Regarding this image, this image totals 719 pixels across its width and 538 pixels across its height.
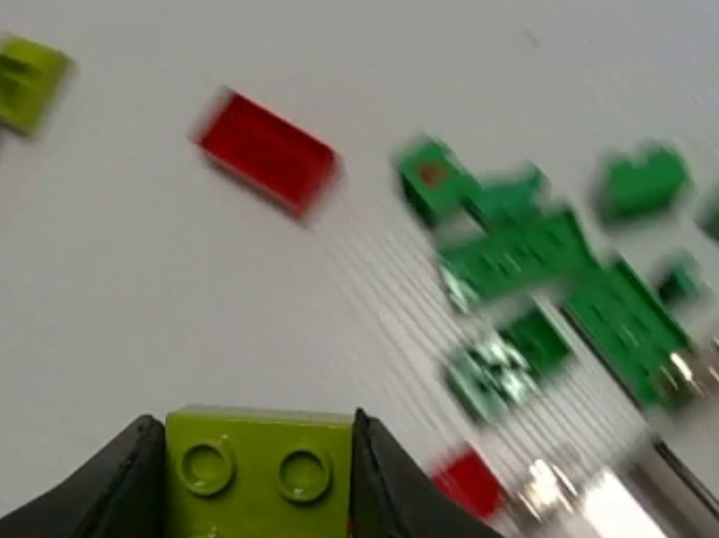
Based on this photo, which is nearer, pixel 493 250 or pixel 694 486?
pixel 694 486

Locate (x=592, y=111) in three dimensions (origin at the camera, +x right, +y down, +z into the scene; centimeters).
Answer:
(10.6, -7.1, 39.5)

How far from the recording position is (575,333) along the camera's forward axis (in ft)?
1.207

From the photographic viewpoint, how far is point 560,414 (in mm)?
359

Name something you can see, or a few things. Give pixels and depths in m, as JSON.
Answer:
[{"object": "yellow-green brick", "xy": [257, 519], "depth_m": 0.131}]

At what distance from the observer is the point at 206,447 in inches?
5.19

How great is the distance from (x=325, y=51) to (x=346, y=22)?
0.061 ft

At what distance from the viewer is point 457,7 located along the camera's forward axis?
41.8 cm

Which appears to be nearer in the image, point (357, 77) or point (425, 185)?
point (425, 185)

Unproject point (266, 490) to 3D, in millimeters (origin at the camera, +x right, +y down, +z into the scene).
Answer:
(-15, 36, 131)

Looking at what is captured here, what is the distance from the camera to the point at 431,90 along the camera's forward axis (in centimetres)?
40.8

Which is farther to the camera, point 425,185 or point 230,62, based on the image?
point 230,62

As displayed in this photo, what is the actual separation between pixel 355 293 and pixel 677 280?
0.455ft

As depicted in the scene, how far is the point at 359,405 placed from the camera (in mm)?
370

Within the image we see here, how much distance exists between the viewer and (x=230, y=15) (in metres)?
0.433

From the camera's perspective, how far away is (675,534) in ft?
1.116

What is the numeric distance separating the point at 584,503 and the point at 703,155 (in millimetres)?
162
